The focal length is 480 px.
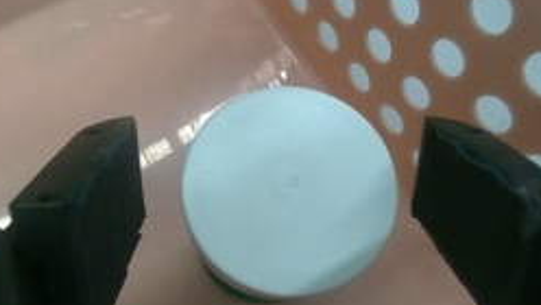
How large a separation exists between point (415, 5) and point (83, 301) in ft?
0.283

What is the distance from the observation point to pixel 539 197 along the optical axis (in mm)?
66

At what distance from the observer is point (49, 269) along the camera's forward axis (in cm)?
6.6

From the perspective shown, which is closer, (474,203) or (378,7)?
(474,203)

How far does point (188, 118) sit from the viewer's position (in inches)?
5.73

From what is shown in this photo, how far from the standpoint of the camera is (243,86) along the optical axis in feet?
0.495

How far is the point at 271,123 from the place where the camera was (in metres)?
0.089

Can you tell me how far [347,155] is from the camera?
89mm

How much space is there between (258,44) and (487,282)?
0.346 ft

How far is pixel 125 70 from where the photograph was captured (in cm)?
14.8

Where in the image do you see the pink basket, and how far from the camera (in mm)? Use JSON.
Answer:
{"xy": [494, 18], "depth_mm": 88}

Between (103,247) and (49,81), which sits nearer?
(103,247)

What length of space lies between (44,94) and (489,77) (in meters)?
0.122

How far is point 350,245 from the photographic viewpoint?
0.084 m

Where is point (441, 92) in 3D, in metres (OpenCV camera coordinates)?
(0.039, -0.013, 0.109)

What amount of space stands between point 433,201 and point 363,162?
0.049ft

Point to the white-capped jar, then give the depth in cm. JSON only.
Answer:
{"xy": [289, 190], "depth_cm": 8.6}

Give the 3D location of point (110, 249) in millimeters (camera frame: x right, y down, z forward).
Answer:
(-27, 16, 79)

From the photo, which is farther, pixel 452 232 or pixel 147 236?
pixel 147 236
